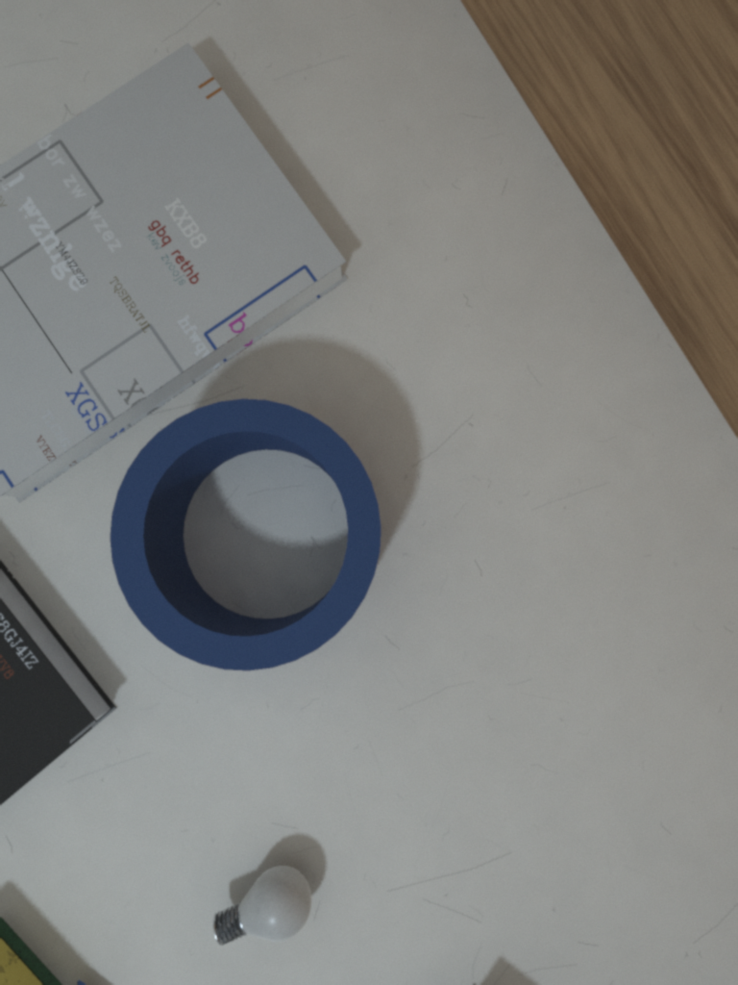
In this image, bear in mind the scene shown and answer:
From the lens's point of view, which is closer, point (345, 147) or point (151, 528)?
point (151, 528)

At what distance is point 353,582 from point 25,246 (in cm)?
20.5

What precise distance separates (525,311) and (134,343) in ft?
0.58

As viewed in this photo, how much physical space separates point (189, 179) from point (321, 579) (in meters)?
0.19

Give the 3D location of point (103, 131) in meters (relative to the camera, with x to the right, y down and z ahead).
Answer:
(-0.117, -0.160, 0.264)

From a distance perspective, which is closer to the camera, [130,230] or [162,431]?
[162,431]

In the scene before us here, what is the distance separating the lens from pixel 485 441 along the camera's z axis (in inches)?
10.72

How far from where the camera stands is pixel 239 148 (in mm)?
263

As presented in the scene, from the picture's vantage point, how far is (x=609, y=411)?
273 millimetres

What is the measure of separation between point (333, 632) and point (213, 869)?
131mm

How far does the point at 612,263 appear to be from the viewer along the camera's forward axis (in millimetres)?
278

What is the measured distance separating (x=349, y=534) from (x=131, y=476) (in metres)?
0.08

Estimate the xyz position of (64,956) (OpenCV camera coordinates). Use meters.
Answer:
(-0.131, 0.199, 0.256)

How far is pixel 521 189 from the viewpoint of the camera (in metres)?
0.28

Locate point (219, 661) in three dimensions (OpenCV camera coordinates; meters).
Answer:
(-0.055, 0.062, 0.218)

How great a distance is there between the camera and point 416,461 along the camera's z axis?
27.2 cm

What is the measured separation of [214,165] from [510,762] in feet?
0.96

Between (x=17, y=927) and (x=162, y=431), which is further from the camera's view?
(x=17, y=927)

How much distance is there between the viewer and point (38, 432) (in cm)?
25.4

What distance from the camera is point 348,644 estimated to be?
0.27 metres

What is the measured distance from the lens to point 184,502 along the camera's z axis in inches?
10.31
